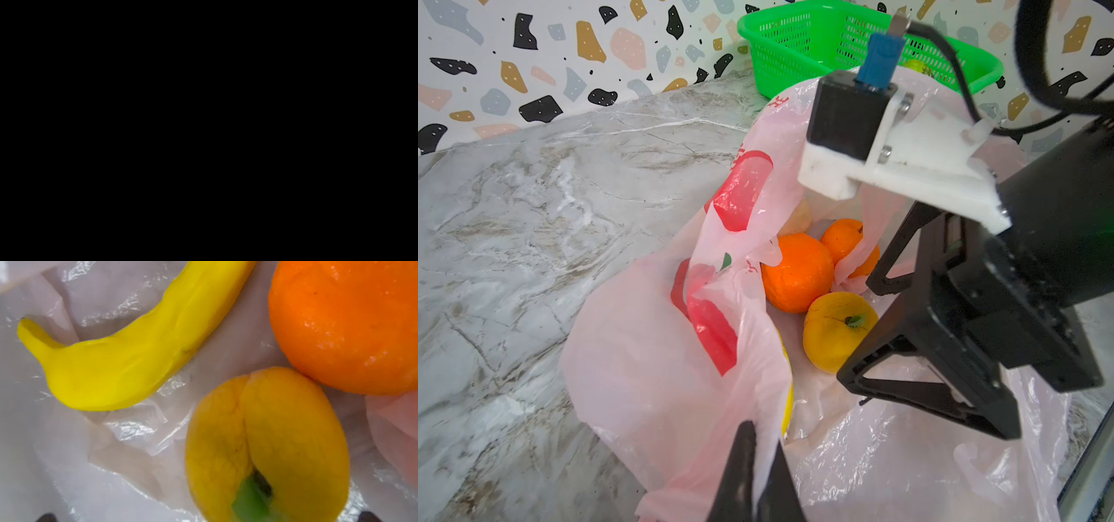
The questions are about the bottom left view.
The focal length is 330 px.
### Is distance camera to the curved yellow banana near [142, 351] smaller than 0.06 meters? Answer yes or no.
No

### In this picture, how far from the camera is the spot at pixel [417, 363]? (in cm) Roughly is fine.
That's 11 centimeters.

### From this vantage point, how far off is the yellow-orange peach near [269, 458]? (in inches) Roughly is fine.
Maybe 4 inches.

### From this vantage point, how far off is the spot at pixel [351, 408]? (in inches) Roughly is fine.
That's 6 inches.

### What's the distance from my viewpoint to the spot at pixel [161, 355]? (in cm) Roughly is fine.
It's about 14 centimeters away.

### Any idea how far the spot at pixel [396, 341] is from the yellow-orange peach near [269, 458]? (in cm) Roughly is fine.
Straight line: 5 centimeters.

